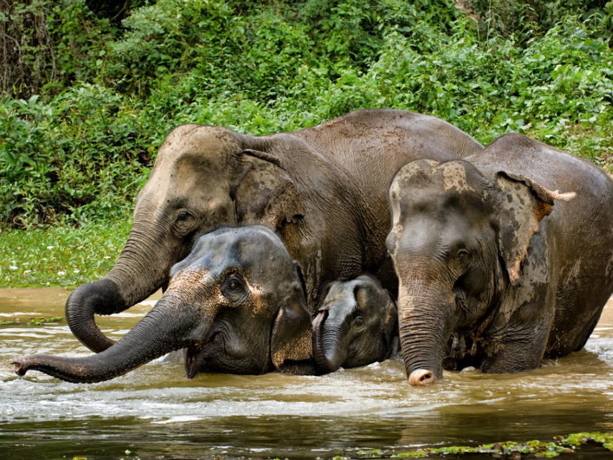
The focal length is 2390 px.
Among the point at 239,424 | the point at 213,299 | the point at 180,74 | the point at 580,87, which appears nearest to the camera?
the point at 239,424

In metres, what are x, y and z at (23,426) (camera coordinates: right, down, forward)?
(-1.25, 0.87, 10.53)

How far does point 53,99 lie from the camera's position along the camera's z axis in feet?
117

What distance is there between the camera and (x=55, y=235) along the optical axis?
94.8ft

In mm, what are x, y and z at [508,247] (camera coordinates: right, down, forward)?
(1147, 100, 13591)

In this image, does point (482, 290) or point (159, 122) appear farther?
point (159, 122)

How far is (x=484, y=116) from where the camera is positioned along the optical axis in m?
29.8

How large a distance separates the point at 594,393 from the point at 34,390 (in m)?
2.96

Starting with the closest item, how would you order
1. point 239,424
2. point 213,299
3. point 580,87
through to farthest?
point 239,424 → point 213,299 → point 580,87

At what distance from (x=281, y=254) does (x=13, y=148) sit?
19.1m

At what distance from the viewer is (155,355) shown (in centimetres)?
1240

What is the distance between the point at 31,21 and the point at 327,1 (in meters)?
4.61

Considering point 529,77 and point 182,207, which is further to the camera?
point 529,77

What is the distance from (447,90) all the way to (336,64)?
14.3 feet

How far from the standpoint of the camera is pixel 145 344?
1227 centimetres

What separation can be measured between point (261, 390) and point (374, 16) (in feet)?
77.5

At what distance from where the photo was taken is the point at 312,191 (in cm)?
1560

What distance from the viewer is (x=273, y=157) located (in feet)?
49.4

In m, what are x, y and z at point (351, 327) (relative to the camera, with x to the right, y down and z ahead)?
(0.28, 0.60, 14.74)

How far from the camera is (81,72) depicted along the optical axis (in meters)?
36.9

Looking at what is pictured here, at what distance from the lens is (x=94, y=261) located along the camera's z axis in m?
25.1

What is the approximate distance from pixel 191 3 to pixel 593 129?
9693mm

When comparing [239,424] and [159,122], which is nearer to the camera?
[239,424]
